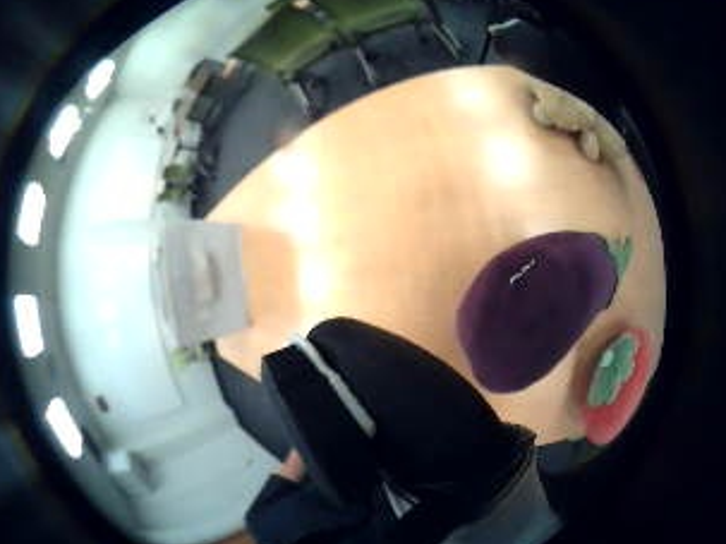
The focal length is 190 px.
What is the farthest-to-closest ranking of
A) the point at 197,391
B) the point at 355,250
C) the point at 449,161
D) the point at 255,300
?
the point at 197,391 → the point at 255,300 → the point at 355,250 → the point at 449,161

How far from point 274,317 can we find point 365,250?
210 mm

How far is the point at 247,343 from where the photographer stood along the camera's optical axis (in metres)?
0.36

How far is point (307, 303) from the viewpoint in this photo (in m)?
0.27

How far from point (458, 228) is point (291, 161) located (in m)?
0.26

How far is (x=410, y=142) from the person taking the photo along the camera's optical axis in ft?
0.59

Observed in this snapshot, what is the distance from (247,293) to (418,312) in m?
0.31

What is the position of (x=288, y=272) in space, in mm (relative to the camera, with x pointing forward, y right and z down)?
(278, -116, 1)

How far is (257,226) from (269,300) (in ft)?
0.47

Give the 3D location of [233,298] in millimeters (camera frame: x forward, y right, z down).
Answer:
(290, -237, 54)

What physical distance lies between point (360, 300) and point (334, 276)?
47mm

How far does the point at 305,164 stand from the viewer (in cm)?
24.0

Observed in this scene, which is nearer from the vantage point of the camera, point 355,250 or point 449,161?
point 449,161

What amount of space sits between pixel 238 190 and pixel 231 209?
2.00 inches

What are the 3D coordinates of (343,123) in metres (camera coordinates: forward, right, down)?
(0.206, -0.015, -0.200)

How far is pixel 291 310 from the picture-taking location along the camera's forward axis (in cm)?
28.4

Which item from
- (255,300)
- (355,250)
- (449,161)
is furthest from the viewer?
(255,300)

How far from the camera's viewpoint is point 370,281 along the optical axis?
22.6cm

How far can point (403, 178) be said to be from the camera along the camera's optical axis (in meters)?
0.19

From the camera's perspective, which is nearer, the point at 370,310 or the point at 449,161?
the point at 449,161

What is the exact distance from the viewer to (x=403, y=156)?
0.611 feet

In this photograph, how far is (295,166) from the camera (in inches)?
9.77

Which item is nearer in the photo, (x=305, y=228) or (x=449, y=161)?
(x=449, y=161)
